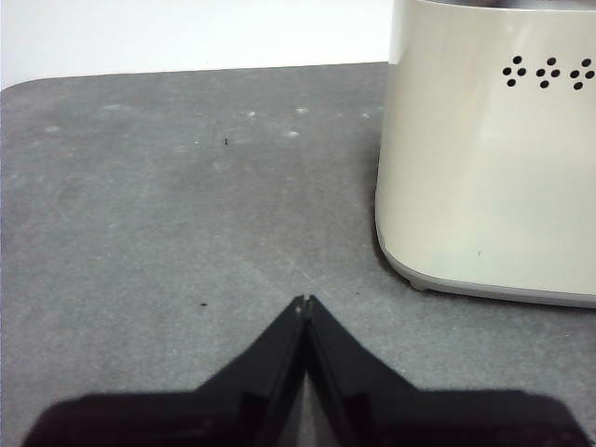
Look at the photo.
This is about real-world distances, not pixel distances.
The spot at (506, 210) lies at a distance from the spot at (268, 335) of about 16.1 cm.
As for the spot at (101, 340) and the spot at (250, 154), the farther away is the spot at (250, 154).
Weighing the spot at (268, 335) against the spot at (518, 305) for camera distance, the nearer is the spot at (268, 335).
The spot at (315, 84) lies at roughly 62.3 cm from the camera.
The camera depth at the spot at (506, 210) is 21.5 cm.
distance from the spot at (315, 84) to the spot at (101, 340) is roughly 48.1 cm
The distance from the camera to the spot at (358, 53) is 70.1 cm.
